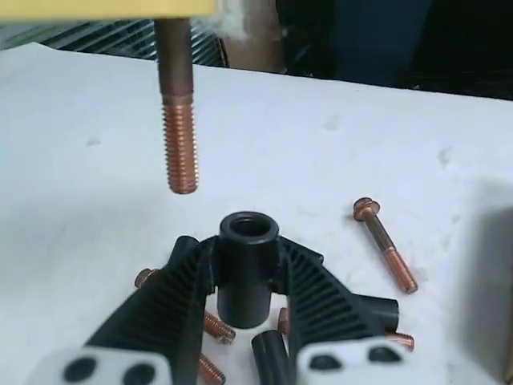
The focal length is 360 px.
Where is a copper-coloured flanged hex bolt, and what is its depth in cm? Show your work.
Position in the image: (365, 208)
Opposite edges: (359, 200), (417, 288)
Apparent size = √((417 − 359)² + (288 − 200)²) = 105 px
Real size ≈ 6.8 cm
Depth = focal length × real size / apparent size = 360 × 6.8 / 105 = 23.3 cm
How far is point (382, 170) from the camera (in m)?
0.303
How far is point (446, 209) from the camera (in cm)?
26.3
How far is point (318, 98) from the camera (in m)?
0.412
